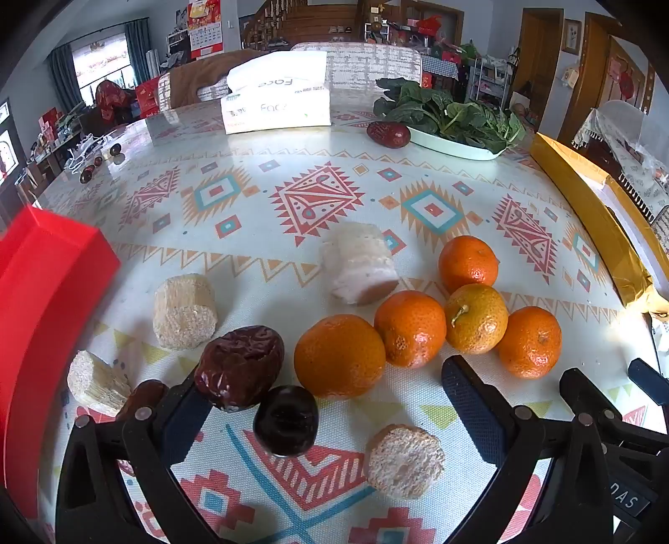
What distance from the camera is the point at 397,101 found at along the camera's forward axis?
286 millimetres

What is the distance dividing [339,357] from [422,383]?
0.05m

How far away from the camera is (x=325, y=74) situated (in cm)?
25.1

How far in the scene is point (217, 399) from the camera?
0.251 ft

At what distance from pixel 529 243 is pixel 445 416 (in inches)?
6.32

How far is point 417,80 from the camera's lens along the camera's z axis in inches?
23.06

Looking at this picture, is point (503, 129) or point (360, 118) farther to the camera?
point (360, 118)

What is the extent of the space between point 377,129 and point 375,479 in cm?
29.1

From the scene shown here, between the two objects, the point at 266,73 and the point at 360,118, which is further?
the point at 360,118

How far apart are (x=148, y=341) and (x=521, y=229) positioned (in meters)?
0.29

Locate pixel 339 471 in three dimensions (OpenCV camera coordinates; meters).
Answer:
(0.002, 0.079, 0.087)

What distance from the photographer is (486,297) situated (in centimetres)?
10.1

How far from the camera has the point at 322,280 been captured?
5.70 inches

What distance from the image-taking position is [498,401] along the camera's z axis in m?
0.07

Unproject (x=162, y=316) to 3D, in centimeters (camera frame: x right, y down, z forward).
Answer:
(-7.8, 1.6, 9.8)

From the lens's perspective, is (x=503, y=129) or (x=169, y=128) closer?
(x=503, y=129)

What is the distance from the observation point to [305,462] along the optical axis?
0.292ft

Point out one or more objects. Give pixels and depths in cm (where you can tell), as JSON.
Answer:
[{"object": "darker date", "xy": [287, 421], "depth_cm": 7.9}, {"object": "red box", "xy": [46, 301]}]
